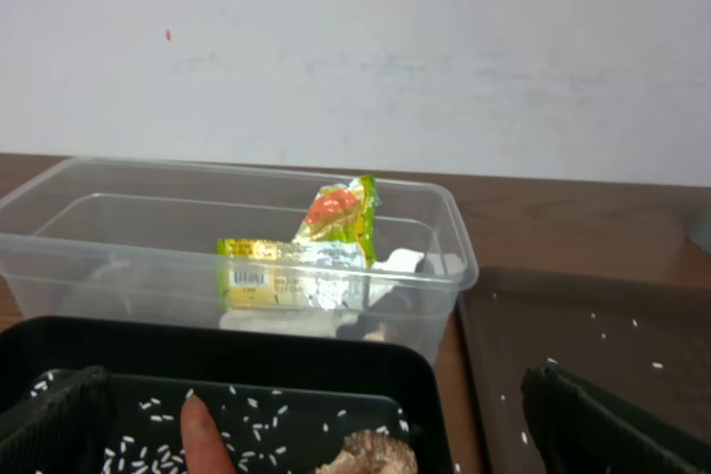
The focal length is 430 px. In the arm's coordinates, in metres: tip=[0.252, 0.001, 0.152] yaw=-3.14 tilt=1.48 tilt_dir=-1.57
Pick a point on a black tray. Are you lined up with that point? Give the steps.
Black tray: pixel (322, 376)
Spot straight below the gripper: below the picture
Offset right in the picture ~ 0.009 m
Offset up in the picture ~ 0.132 m
Picture right, in the arm's axes = (cos(yaw), sin(yaw)) = (cos(-3.14), sin(-3.14)) = (-1.000, -0.002)
Picture up, in the arm's axes = (-sin(yaw), cos(yaw)) = (0.002, -1.000)
Move = offset right * picture right + offset up * picture up = 0.009 * (-1.000, -0.002) + 0.132 * (0.002, -1.000) = (-0.009, -0.132) m
Goal = tip + move = (0.252, 0.001) + (-0.009, -0.132) = (0.243, -0.131) m
Distance to move = sqrt((-0.009)**2 + (-0.132)**2) = 0.132 m
Lined up (within 0.02 m)? 0.132 >= 0.02, so no
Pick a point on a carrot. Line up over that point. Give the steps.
Carrot: pixel (204, 438)
Spot straight below the gripper: below the picture
Offset right in the picture ~ -0.056 m
Offset up in the picture ~ 0.081 m
Picture right, in the arm's axes = (cos(yaw), sin(yaw)) = (cos(-3.14), sin(-3.14)) = (-1.000, -0.002)
Picture up, in the arm's axes = (-sin(yaw), cos(yaw)) = (0.002, -1.000)
Move = offset right * picture right + offset up * picture up = -0.056 * (-1.000, -0.002) + 0.081 * (0.002, -1.000) = (0.056, -0.081) m
Goal = tip + move = (0.252, 0.001) + (0.056, -0.081) = (0.308, -0.080) m
Distance to move = sqrt(0.056**2 + (-0.081)**2) = 0.098 m
Lined up already (within 0.02 m)? 0.098 >= 0.02, so no
